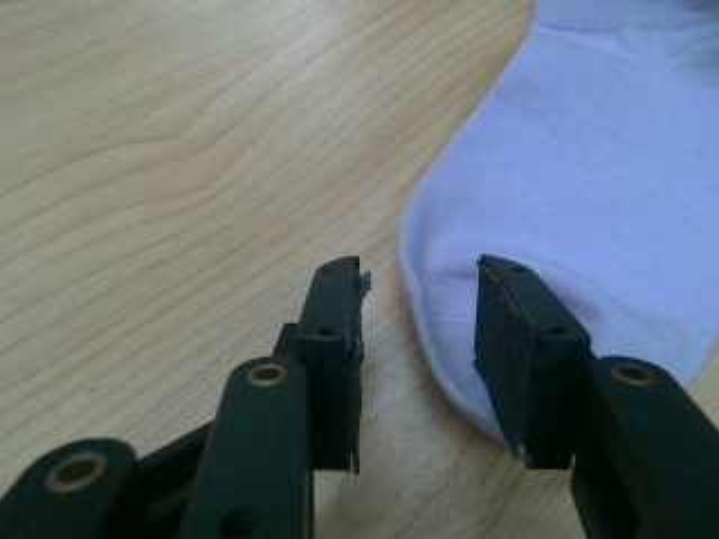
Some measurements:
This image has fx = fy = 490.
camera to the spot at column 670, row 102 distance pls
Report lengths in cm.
15.2 cm
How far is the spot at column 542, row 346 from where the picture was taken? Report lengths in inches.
2.8 in
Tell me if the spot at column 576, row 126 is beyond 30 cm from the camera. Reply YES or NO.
NO
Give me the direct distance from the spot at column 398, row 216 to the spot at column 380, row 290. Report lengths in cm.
2.6 cm
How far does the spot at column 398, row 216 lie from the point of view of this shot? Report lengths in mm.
132 mm
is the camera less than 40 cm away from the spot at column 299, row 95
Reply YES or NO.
YES
